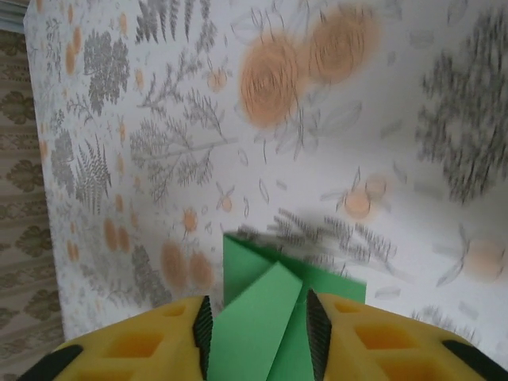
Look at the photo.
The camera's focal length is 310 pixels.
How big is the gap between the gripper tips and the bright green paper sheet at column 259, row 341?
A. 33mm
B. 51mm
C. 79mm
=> C. 79mm
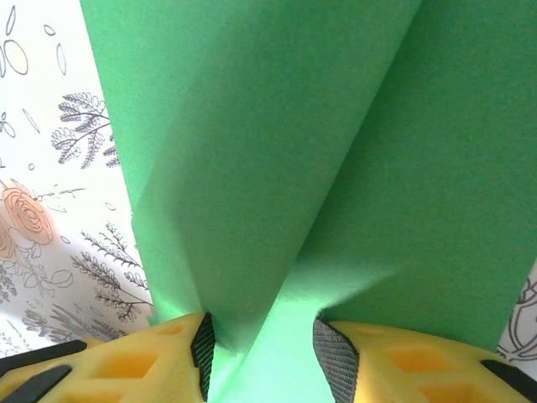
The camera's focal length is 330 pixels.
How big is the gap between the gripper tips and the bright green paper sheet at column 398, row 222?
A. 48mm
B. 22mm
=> A. 48mm
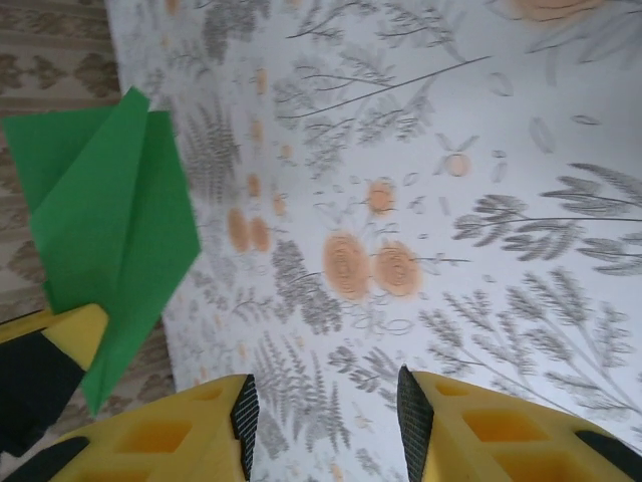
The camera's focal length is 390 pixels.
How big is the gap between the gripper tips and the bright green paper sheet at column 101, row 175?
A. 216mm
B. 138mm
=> A. 216mm
